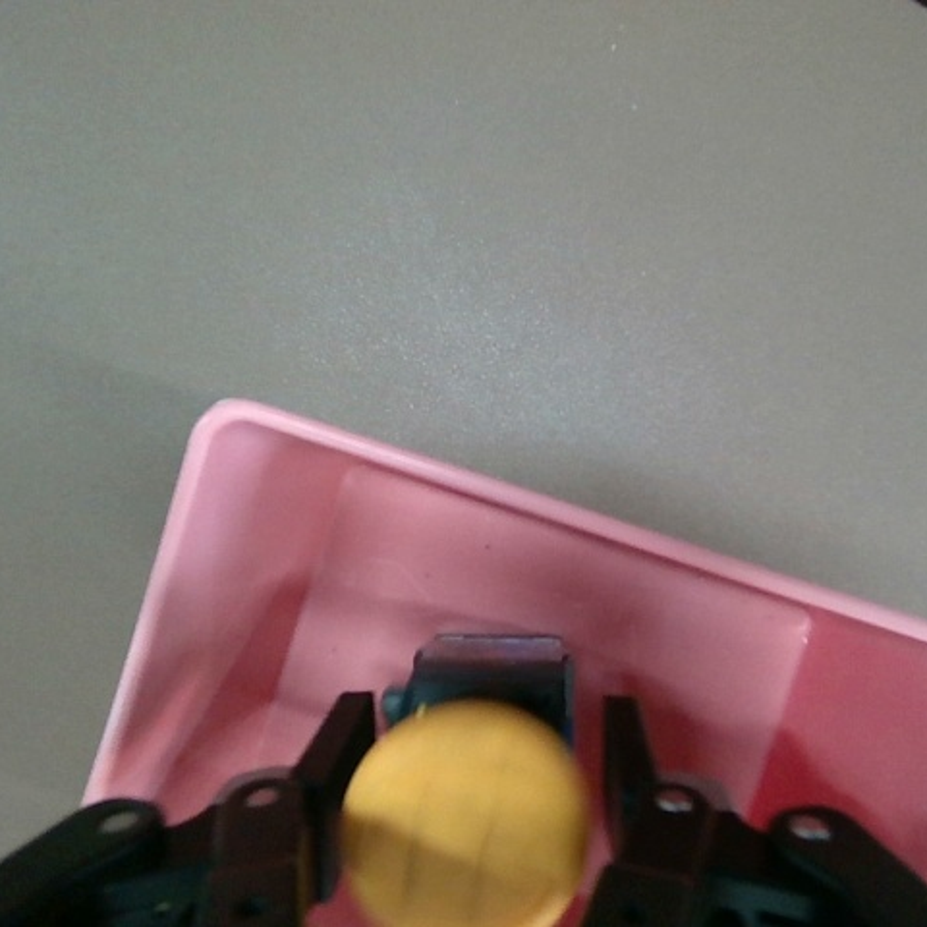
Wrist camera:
Q: How far must I translate sideways so my jaws align with the yellow button at [468, 812]?
A: 0.1 cm to the left
